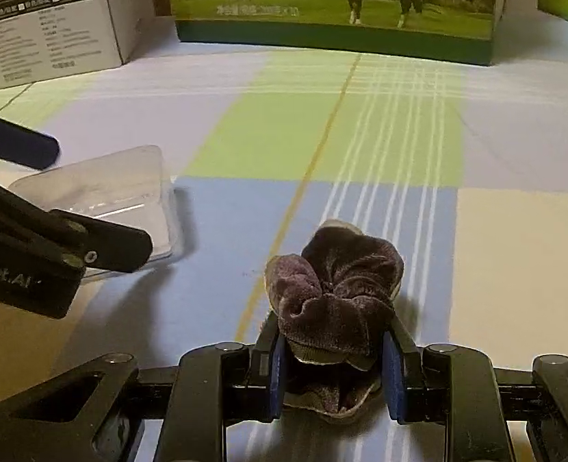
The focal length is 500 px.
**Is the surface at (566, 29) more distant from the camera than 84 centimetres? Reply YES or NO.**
NO

